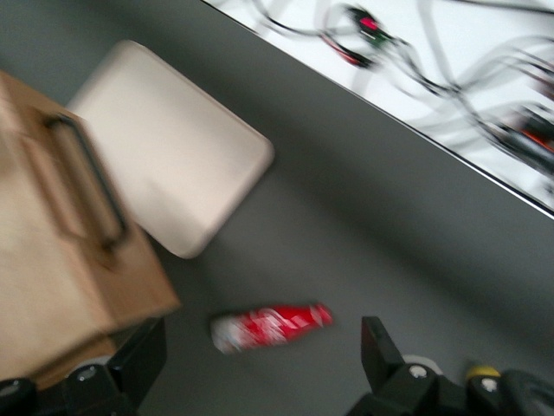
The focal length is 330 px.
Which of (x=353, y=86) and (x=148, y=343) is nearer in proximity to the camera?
(x=148, y=343)

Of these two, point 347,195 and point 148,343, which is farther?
point 347,195

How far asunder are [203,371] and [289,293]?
20.3 centimetres

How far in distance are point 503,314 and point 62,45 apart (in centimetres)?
94.9

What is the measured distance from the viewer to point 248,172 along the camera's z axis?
0.606 meters

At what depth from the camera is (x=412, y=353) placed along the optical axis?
1.789ft

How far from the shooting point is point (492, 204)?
551 mm

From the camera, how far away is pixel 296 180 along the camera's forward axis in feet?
1.957

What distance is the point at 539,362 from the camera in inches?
20.45

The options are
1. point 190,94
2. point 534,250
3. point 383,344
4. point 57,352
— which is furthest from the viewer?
point 190,94

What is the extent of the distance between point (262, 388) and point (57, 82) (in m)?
0.700

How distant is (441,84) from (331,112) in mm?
190

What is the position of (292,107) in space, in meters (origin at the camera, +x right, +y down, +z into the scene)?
(0.021, -0.186, 0.611)

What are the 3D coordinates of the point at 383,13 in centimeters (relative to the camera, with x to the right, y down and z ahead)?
(18.1, -34.6, 58.6)

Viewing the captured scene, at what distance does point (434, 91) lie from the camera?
563 millimetres

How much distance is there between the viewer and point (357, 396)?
0.548 m

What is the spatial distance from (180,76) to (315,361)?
1.878ft

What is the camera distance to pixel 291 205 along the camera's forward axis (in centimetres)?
59.3

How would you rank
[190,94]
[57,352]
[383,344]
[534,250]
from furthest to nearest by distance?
[190,94] → [534,250] → [57,352] → [383,344]

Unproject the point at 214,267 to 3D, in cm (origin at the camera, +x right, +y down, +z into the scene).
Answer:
(-11.9, 10.5, 59.4)

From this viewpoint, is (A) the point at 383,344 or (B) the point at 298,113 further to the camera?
(B) the point at 298,113

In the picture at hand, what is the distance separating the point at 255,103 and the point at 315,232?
26.2 cm

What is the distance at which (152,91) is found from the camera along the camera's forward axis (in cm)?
63.8
